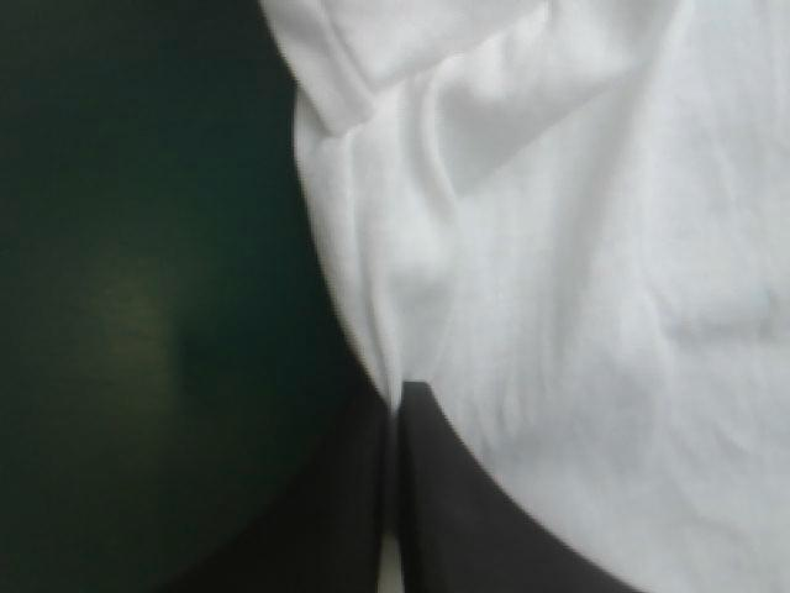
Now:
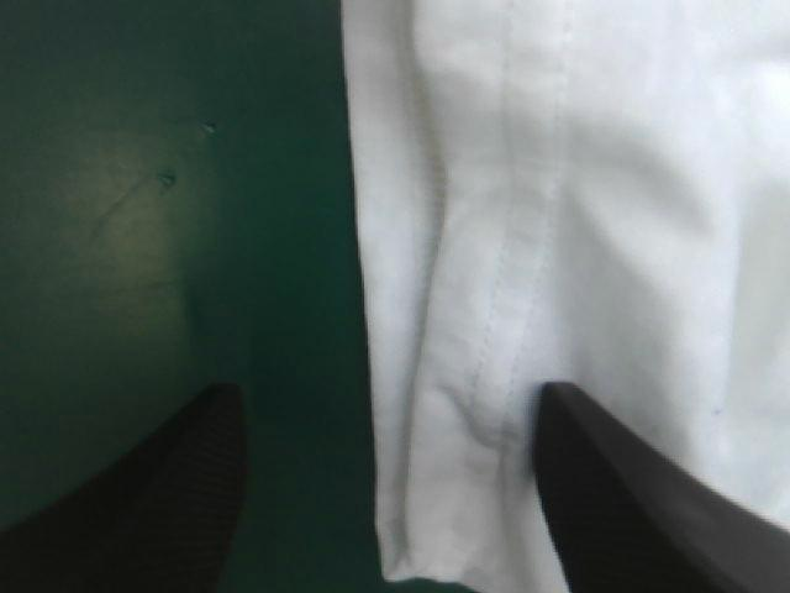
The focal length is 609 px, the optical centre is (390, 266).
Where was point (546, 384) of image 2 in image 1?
on the gripper
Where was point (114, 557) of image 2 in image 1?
on the gripper
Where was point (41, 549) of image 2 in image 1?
on the gripper
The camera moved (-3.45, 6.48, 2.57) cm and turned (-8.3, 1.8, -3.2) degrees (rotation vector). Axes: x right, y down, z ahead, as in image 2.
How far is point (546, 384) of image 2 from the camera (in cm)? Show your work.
Match in image 1: it moves with the camera, so can't triangulate
Estimated depth ≈ 11.6 cm
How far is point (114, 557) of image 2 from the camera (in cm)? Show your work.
Match in image 1: it moves with the camera, so can't triangulate
Estimated depth ≈ 6.7 cm
